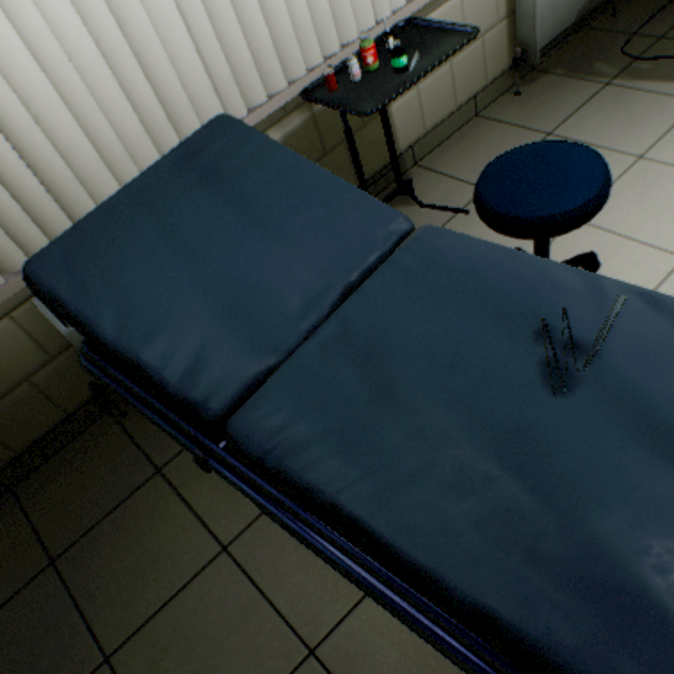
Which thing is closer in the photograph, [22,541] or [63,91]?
[63,91]

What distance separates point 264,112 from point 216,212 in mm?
1021

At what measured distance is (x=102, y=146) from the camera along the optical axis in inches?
82.4

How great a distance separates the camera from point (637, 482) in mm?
868

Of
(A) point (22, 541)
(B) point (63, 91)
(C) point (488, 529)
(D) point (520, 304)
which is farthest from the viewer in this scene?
(A) point (22, 541)

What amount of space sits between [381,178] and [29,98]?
1.65 m

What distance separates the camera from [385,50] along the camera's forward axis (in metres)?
2.42

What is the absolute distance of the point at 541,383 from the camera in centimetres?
105

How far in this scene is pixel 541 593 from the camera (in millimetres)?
790

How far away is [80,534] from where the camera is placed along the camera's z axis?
2.17 m

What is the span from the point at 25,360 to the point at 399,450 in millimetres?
1816

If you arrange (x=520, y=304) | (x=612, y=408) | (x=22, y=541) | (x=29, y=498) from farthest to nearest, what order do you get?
(x=29, y=498)
(x=22, y=541)
(x=520, y=304)
(x=612, y=408)

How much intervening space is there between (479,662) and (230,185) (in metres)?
1.30

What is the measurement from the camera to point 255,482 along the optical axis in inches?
47.9

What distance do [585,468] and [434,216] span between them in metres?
2.10

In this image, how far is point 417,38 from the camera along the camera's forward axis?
7.89 ft

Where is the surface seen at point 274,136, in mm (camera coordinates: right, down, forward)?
(-255, -838, 2608)

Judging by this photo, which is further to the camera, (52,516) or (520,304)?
(52,516)

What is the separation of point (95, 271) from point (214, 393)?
482mm

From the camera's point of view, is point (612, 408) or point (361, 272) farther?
point (361, 272)

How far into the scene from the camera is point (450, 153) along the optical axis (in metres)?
3.17

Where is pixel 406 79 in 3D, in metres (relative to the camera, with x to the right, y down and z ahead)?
(0.26, -0.91, 2.20)

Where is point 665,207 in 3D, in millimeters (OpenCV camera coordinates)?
(1403, -537, 2430)
